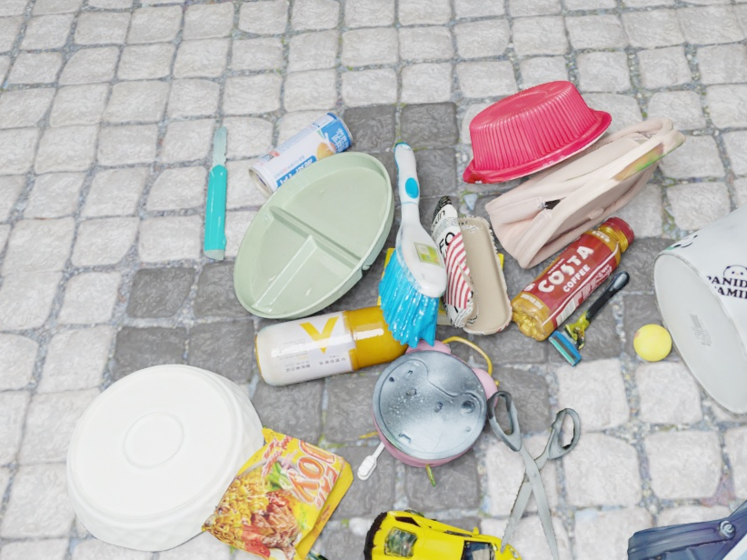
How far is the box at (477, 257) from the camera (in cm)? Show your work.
Edges: (451, 197), (478, 335)
Actual size across the line of sight ~ 15.5 cm
Size in pixels = sqrt((478 - 451)**2 + (335 - 197)**2) = 141 px
Focal length ~ 830 px
Distance from the camera = focal length * actual size / size in pixels = 830 * 15.5 / 141 = 91.2 cm
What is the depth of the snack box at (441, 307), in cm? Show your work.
Edges: (383, 266), (503, 270)
Actual size across the line of sight ~ 14.0 cm
Size in pixels = sqrt((503 - 383)**2 + (270 - 266)**2) = 120 px
Distance from the camera = focal length * actual size / size in pixels = 830 * 14.0 / 120 = 96.8 cm
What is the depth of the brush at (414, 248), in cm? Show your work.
Edges: (413, 151), (393, 338)
Actual size across the line of sight ~ 21.2 cm
Size in pixels = sqrt((413 - 393)**2 + (338 - 151)**2) = 188 px
Distance from the camera = focal length * actual size / size in pixels = 830 * 21.2 / 188 = 93.6 cm
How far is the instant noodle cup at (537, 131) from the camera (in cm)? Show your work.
Edges: (462, 175), (611, 116)
Actual size across the line of sight ~ 19.4 cm
Size in pixels = sqrt((611 - 462)**2 + (175 - 116)**2) = 160 px
Distance from the camera = focal length * actual size / size in pixels = 830 * 19.4 / 160 = 100.6 cm
